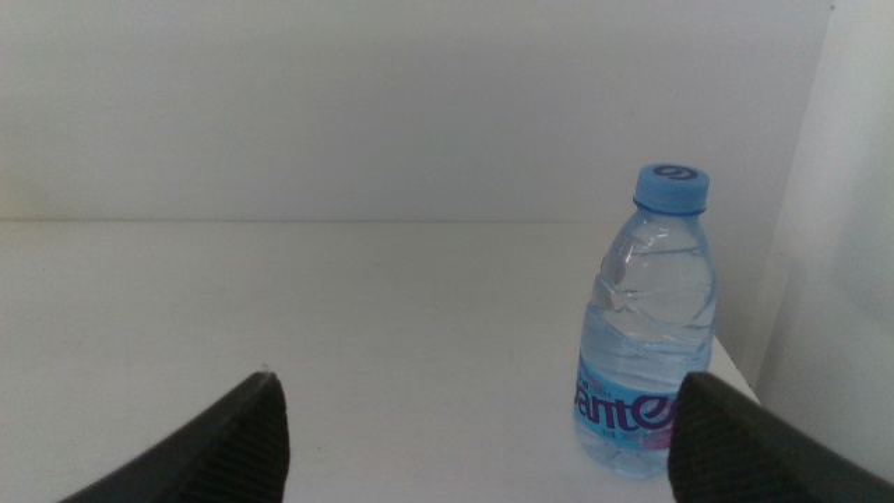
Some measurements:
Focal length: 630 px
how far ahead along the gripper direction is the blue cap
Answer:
About 16.7cm
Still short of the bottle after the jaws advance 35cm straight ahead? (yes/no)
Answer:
No
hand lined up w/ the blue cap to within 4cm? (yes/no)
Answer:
No
